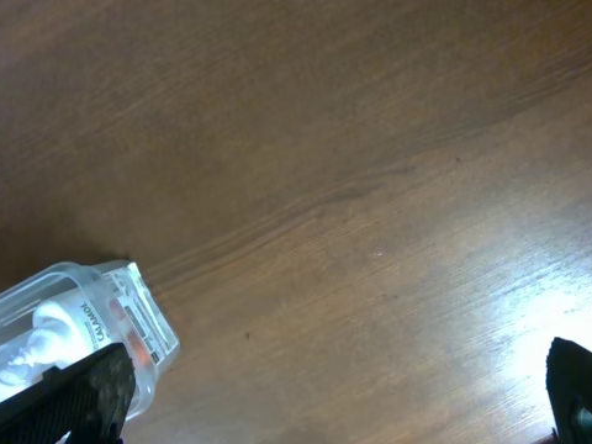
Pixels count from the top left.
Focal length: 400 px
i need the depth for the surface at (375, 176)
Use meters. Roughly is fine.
about 0.38 meters
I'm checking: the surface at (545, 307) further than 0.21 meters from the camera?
yep
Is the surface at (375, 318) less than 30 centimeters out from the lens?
nope
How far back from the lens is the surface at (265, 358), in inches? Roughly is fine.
about 16 inches
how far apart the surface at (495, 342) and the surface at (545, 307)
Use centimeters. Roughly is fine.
about 6 centimeters
